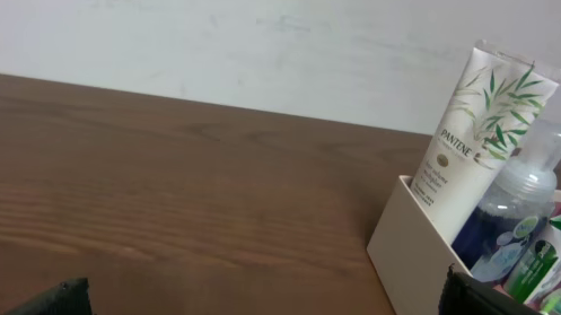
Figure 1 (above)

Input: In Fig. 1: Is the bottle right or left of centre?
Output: right
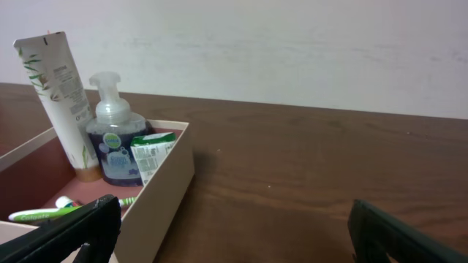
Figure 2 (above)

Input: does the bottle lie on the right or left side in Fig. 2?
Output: left
